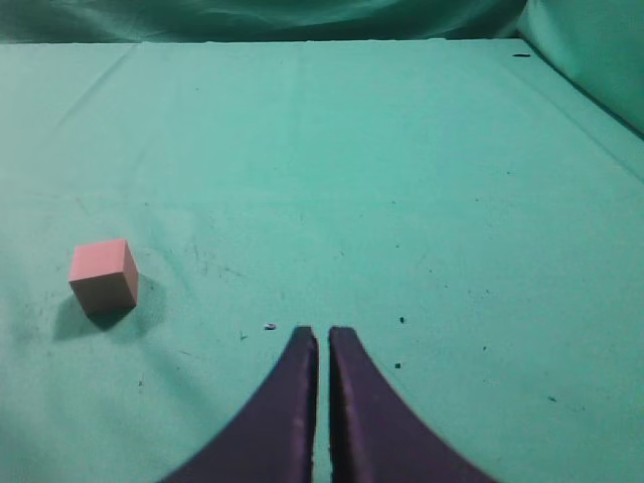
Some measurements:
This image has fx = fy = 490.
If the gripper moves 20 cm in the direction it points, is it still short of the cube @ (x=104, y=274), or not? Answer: no
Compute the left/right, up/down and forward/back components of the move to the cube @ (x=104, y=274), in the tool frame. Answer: 11.9 cm to the left; 6.9 cm down; 14.8 cm forward
